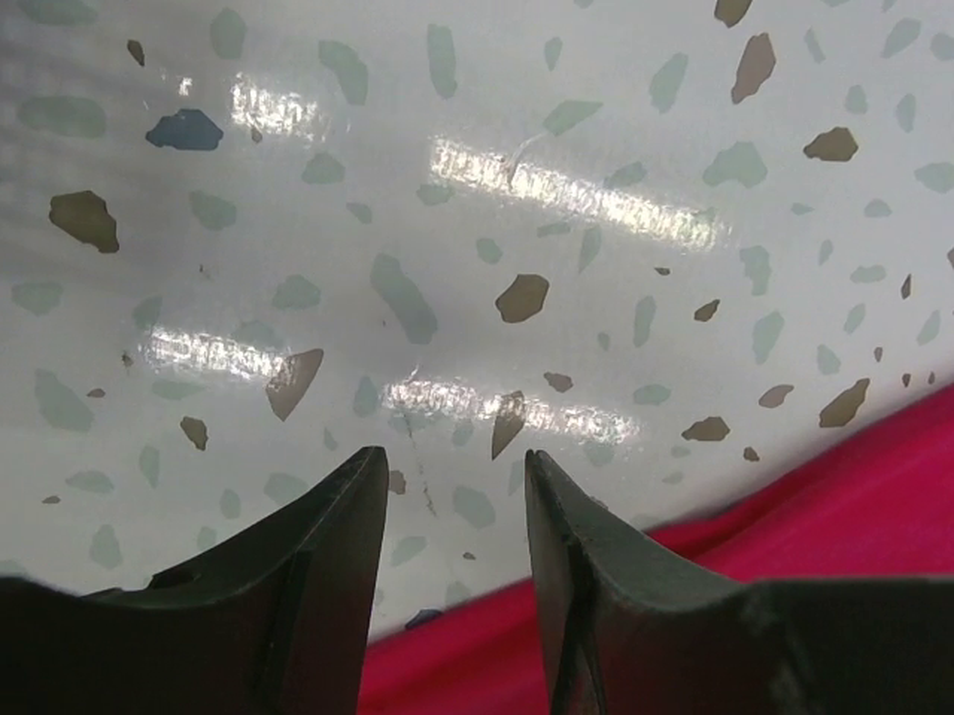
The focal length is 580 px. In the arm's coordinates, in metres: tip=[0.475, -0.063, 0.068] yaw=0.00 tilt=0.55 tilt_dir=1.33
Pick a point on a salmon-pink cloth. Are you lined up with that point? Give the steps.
Salmon-pink cloth: at (866, 510)
Where the gripper would land: (437, 387)
Error right in the image ≈ 0.175 m
Error up in the image ≈ -0.059 m
Image right, in the arm's axes = (cos(yaw), sin(yaw)) = (cos(0.00), sin(0.00)) = (1.000, 0.000)
Image up, in the arm's axes = (-sin(yaw), cos(yaw)) = (0.000, 1.000)
Move = error right · image right + error up · image up = 0.175 · (1.000, 0.000) + (-0.059) · (0.000, 1.000) = (0.175, -0.059) m
Goal = tip + move = (0.475, -0.063) + (0.175, -0.059) = (0.650, -0.122) m
Length of the move = √(0.175² + (-0.059)²) = 0.185 m
Lined up (within 0.02 m)? 0.185 ≥ 0.02, so no
